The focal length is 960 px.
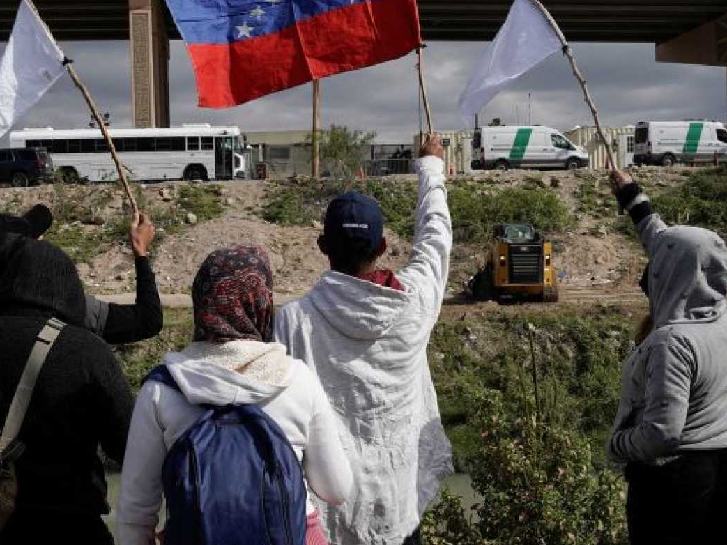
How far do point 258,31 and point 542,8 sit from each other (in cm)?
176

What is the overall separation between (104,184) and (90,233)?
4.12 metres

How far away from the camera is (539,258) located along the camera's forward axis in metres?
17.1

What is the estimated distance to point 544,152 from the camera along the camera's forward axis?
34276mm

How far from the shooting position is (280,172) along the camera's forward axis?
118 feet

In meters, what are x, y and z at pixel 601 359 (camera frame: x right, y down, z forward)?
(3.45, 1.26, 14.33)

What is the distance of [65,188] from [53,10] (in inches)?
597

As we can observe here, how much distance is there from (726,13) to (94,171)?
27.4 m

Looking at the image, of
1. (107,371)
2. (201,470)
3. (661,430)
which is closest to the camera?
(201,470)

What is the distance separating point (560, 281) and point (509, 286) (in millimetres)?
4720

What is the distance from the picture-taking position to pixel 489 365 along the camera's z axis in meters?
14.3

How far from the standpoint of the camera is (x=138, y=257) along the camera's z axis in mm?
3628

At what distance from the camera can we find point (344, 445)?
316 centimetres

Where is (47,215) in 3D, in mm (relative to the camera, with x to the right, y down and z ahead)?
(-1311, -234, 3888)

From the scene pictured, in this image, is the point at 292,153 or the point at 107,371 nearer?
the point at 107,371

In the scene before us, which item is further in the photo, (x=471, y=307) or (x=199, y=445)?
(x=471, y=307)

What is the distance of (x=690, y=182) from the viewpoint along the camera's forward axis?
26115 millimetres

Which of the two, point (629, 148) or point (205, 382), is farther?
point (629, 148)

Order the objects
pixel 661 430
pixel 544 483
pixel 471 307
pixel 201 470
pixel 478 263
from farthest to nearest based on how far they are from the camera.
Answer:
1. pixel 478 263
2. pixel 471 307
3. pixel 544 483
4. pixel 661 430
5. pixel 201 470

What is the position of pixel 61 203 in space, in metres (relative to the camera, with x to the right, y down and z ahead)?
(-7.83, -1.79, 24.37)

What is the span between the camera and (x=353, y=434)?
3.18 meters

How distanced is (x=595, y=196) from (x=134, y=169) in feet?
48.5

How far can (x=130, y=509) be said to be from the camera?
2.50 meters
